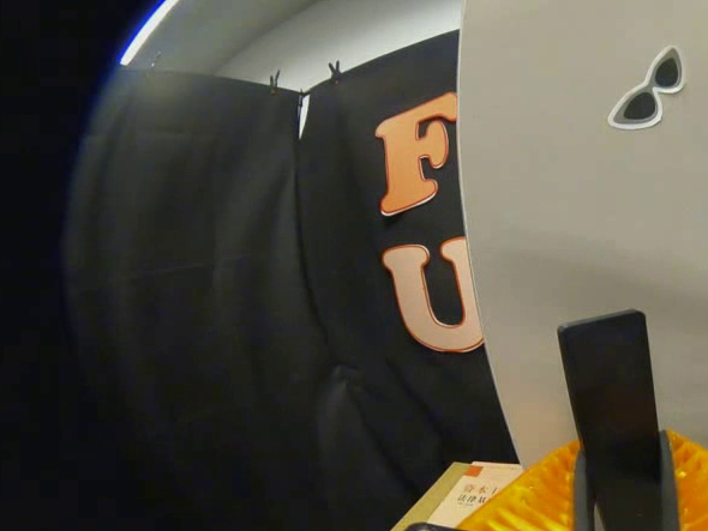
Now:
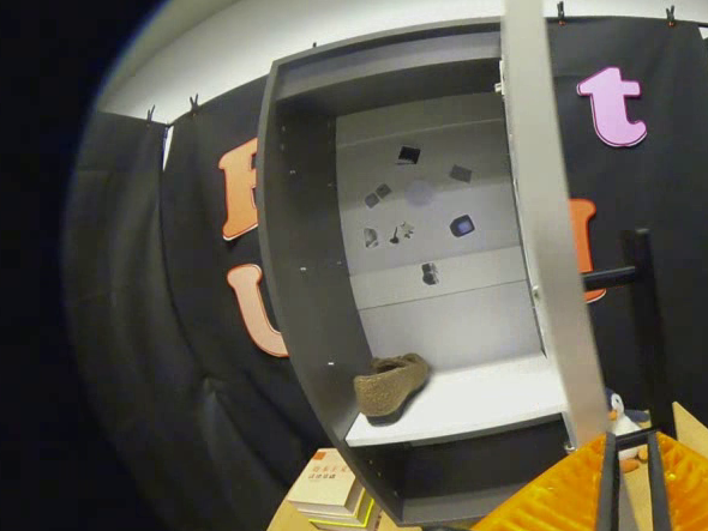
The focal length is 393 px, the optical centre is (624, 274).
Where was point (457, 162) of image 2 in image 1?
hidden
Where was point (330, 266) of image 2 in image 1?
hidden
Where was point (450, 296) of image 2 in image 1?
hidden
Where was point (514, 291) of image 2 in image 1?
out of view
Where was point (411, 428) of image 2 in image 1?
hidden
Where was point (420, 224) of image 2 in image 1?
hidden
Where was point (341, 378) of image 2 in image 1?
hidden
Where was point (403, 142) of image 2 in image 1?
hidden
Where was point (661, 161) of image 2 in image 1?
out of view
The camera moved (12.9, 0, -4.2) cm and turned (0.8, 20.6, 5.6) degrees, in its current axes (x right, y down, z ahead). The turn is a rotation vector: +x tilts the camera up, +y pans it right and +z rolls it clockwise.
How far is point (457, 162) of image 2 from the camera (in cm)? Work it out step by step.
In image 1: hidden, so can't triangulate
Depth ≈ 70.5 cm
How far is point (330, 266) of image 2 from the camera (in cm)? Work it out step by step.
In image 1: hidden, so can't triangulate
Depth ≈ 53.2 cm
